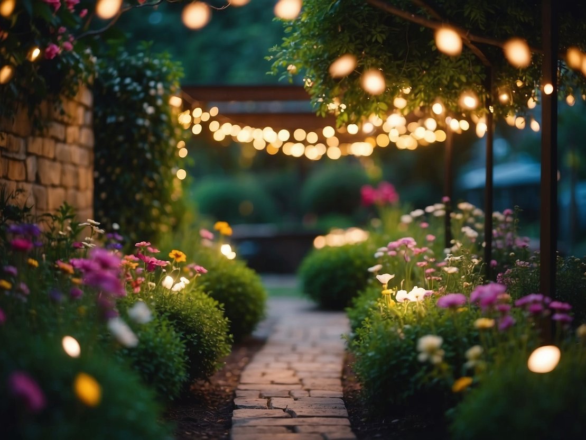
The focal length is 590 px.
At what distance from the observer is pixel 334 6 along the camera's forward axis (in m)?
3.90

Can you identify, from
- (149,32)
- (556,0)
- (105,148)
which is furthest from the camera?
(149,32)

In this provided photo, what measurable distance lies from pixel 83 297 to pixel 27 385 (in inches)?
47.6

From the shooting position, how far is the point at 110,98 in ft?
19.0

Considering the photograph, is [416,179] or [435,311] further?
[416,179]

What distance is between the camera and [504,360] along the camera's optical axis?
8.83 feet

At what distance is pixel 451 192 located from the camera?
5.64 metres

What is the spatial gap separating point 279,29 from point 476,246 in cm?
1075

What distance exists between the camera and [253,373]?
4.38m

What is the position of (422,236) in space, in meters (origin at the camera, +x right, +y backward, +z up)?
(1.46, -6.59, -0.18)

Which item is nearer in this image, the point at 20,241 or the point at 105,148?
the point at 20,241

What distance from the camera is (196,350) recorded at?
3564mm

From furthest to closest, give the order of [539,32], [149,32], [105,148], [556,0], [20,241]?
[149,32] → [105,148] → [539,32] → [556,0] → [20,241]

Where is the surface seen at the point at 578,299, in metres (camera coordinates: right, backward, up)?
(1.84, -3.79, -0.51)

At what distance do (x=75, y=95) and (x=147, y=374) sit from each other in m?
2.97

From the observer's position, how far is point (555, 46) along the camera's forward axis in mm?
3187

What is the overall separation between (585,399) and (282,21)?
10.8 feet

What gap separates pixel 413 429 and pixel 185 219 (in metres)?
4.67

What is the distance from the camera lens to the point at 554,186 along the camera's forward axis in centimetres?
317

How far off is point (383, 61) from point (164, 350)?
2414mm

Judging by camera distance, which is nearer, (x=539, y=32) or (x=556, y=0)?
(x=556, y=0)

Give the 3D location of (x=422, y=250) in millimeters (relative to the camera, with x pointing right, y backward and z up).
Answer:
(881, -4002, -210)

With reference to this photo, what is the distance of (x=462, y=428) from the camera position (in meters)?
2.38
